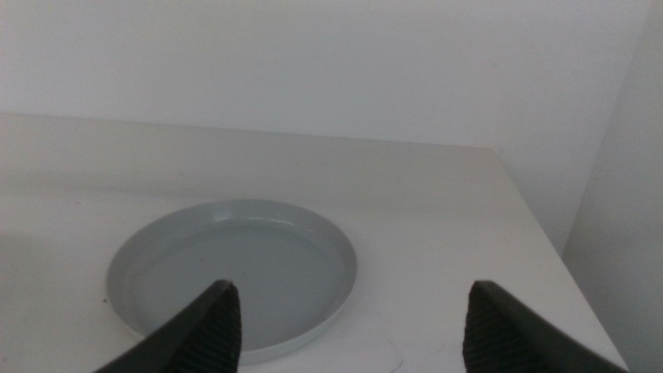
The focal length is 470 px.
[request] When you look at this photo, can you tell me which of the two, the spot at (332, 90) or the grey bowl near (233, 271), is positioned farther away from the camera that took it?
1) the grey bowl near (233, 271)
2) the spot at (332, 90)
[reply] 2
[request] Tell me the distance between the camera and the spot at (401, 96).
1) 0.626 metres
2) 0.327 metres
3) 0.171 metres
[reply] 1
[request] Report the point-to-point distance between the spot at (332, 90) and the grey bowl near (233, 271).
1) 0.320 metres
2) 0.524 metres
[reply] 1
[request] Tell me which of the spot at (258, 296) and the spot at (97, 171) is more distant from the lens.
1) the spot at (97, 171)
2) the spot at (258, 296)
[reply] 1
[request] At what distance from the camera does the spot at (11, 266) appear?
1) 0.239 metres
2) 0.151 metres
3) 0.376 metres
[reply] 3
[request] Report the depth value at the spot at (638, 144).
1) 1.054 metres
2) 0.571 metres
3) 1.946 metres
[reply] 2
[request] Please tell me the depth of the spot at (238, 261) as seen from the camera.
1) 0.654 metres
2) 0.398 metres
[reply] 2
